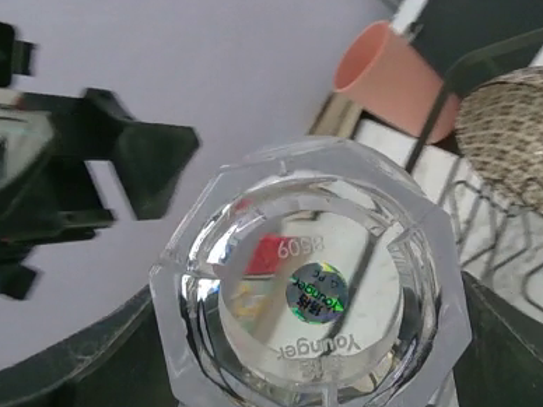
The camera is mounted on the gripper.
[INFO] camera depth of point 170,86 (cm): 81
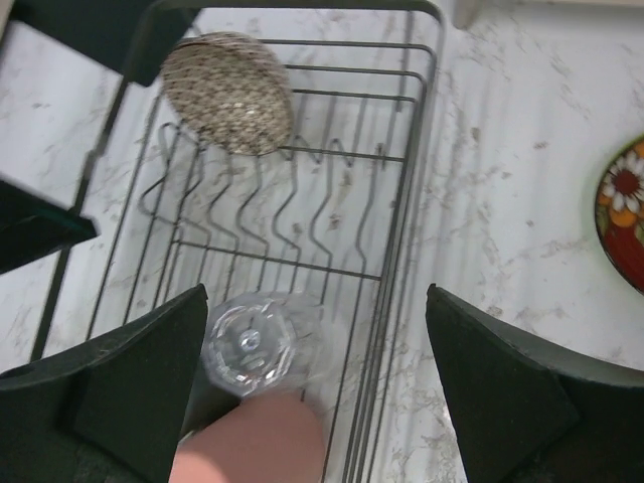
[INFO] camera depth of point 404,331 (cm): 34
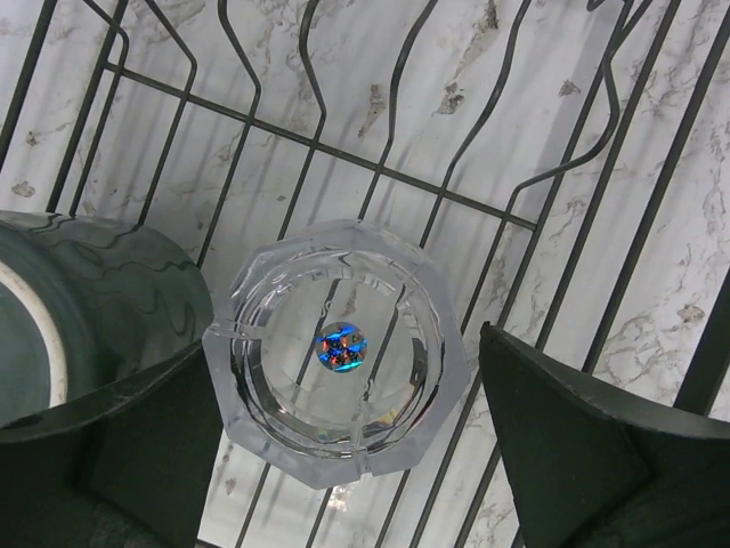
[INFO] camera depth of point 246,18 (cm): 22
